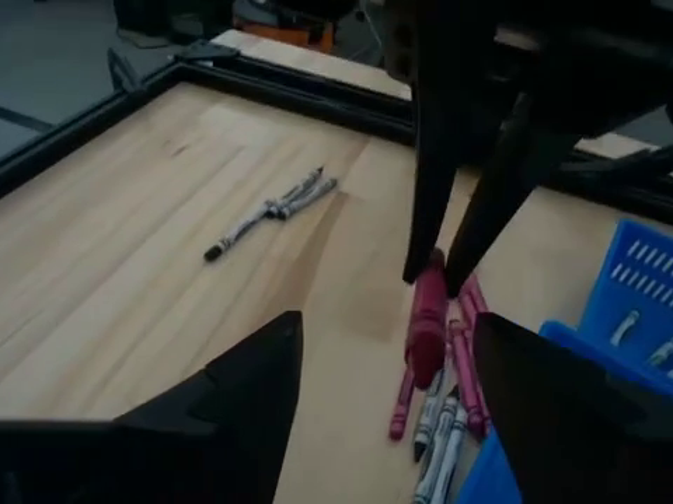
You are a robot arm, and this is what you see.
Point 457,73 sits 11.9 centimetres from the camera.
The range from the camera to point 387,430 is 27.7 centimetres.
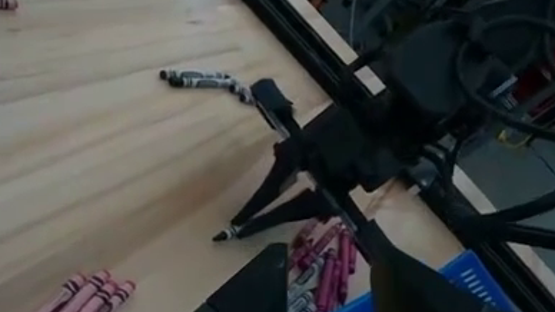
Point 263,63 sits 60.5 centimetres from the camera.
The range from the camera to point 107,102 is 40.4 centimetres.
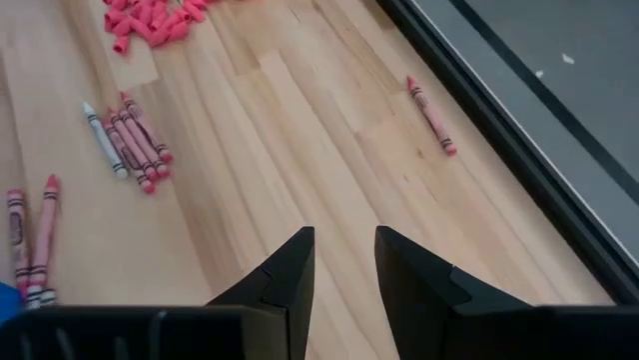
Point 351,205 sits 27.6 centimetres from the camera.
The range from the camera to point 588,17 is 155.9 centimetres.
